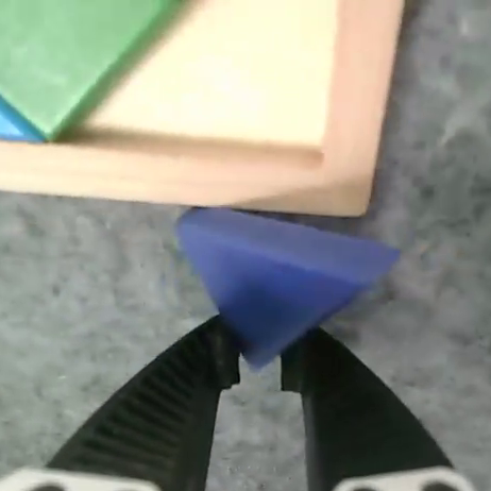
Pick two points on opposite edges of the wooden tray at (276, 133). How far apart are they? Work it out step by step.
Physical size ~ 3.4 cm
Edge pixels: (163, 202), (176, 24)
Apparent size = sqrt((176 - 163)**2 + (202 - 24)**2) = 178 px
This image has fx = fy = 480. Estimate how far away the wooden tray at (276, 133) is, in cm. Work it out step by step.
Distance = focal length * physical size / apparent size = 480 * 3.4 / 178 = 9.2 cm
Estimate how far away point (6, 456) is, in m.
0.150
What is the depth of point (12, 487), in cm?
7.1
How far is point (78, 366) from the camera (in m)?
0.131
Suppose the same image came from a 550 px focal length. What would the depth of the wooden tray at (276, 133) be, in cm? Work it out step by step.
Distance = focal length * physical size / apparent size = 550 * 3.4 / 178 = 10.5 cm
